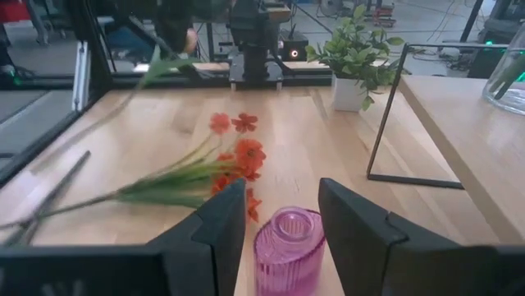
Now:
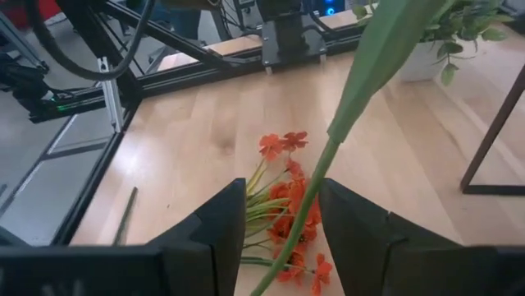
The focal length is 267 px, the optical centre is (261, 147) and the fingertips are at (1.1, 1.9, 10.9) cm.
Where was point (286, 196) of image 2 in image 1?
[232, 159]
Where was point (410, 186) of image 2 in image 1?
[330, 171]
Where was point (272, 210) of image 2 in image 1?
[217, 169]
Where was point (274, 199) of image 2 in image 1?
[220, 161]
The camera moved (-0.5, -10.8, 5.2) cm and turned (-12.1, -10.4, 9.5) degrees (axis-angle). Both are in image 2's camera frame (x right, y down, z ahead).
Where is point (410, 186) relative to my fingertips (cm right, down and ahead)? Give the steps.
Same point in image 1: (330, 171)
Lens distortion: small
Corrected for the turn = (330, 171) rotated by (12.1, 10.4, -9.5) degrees = (384, 97)
Parallax in y = 97 - 186 = -89 px
Pixels from centre = 97 - 147 = -50 px
Depth = (focal length * move down - pixels from centre * move ahead) / parallax = (267 * (-10.8) - (-50) * 5.2) / (-89) = (-2883.6 - (-260)) / (-89) = -2623.6 / (-89) = 29.5 cm
Right of the camera ≈ 16.7 cm
Down from the camera ≈ 4.3 cm
From the fingertips = (right, down, depth) - fingertips = (16.7, 4.3, 29.5) - (1.1, 1.9, 10.9) = (15.6, 2.4, 18.6) cm
Would the fingertips close on that exact spot? no
